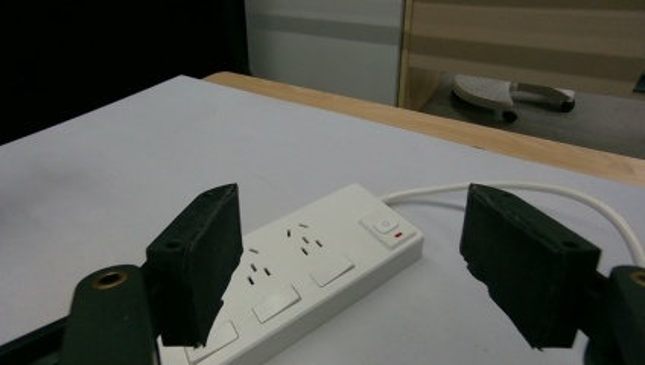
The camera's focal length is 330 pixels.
1. Is the spot at pixel (259, 143) further away from the camera than the spot at pixel (402, 203)?
Yes.
2. How far is it from the spot at pixel (259, 143) over to the spot at pixel (516, 73)? Use cm.
~121.6 cm.
3. Depth to the spot at pixel (621, 119), please. Use cm.
~156.1 cm.
4. What distance is the spot at pixel (516, 73) from the camera at? Use cm.
~124.4 cm.
5. For this photo, is the spot at pixel (122, 151) or the spot at pixel (93, 242) closer to the camera?
The spot at pixel (93, 242).
6. For this image, determine the depth of the spot at pixel (178, 166). Use cm.
~38.8 cm.
7. Could you work out the distance between the spot at pixel (178, 166) and the spot at pixel (122, 151)? Use cm.
~9.8 cm.
